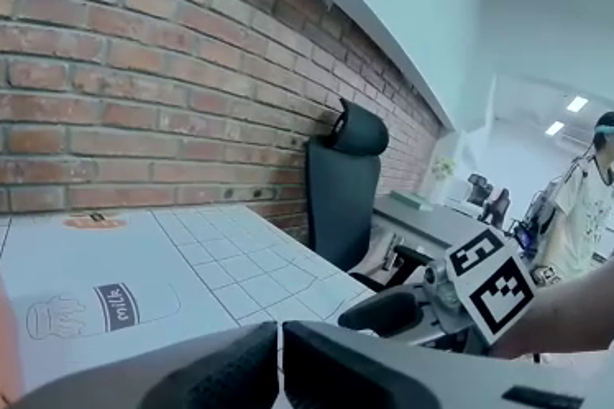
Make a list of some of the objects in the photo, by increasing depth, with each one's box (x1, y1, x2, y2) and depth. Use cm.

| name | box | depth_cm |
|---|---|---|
| black office chair | [305, 100, 430, 291] | 84.0 |
| grey desk | [373, 195, 488, 255] | 101.8 |
| black office chair | [466, 174, 493, 207] | 330.0 |

